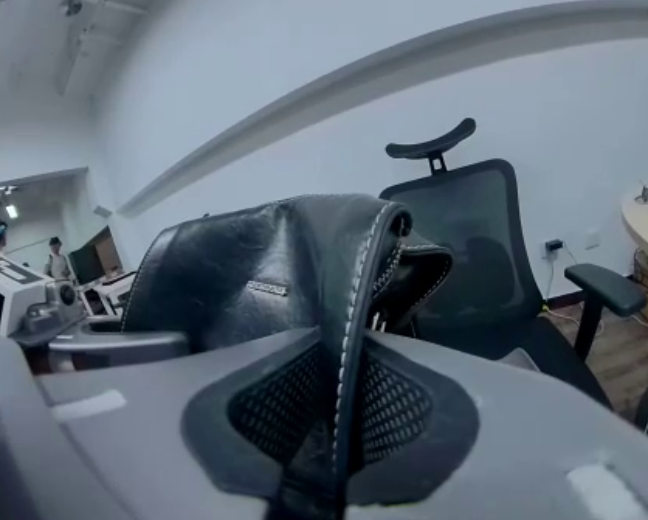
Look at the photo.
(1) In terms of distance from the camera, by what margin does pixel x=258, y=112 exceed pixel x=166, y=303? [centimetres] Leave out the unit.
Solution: 88.0
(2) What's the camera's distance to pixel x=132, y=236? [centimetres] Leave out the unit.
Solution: 254.8
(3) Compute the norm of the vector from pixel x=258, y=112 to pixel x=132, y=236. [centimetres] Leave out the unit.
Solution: 263.4
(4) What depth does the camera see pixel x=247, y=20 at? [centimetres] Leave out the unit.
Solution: 83.5
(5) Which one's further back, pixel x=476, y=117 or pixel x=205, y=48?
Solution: pixel x=205, y=48
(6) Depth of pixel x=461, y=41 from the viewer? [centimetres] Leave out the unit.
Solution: 63.1
